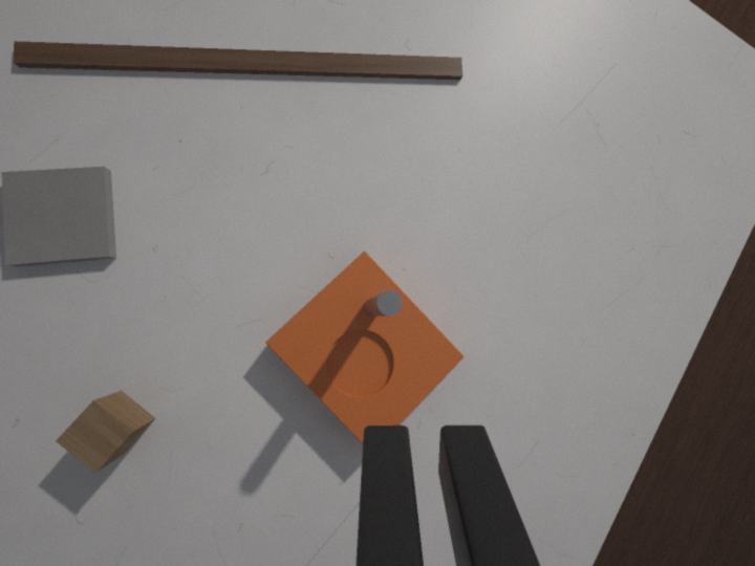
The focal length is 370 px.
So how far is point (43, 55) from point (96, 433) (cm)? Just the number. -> 22.0
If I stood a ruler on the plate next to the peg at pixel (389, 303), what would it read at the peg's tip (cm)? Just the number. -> 6.5
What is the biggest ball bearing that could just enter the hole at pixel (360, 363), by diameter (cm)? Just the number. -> 3.8
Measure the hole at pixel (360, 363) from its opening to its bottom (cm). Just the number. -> 0.3
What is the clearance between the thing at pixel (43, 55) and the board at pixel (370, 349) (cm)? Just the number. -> 11.9
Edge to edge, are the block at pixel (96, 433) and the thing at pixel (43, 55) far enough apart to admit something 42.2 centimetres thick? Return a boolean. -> False
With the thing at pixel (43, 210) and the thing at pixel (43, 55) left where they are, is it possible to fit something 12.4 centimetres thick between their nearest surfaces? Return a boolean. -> False
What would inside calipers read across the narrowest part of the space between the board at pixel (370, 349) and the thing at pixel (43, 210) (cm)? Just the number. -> 10.1
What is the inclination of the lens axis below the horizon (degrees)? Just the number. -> 81
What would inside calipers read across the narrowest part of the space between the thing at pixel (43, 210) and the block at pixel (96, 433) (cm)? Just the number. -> 7.6
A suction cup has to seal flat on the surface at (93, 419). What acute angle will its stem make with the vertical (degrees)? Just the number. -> 0
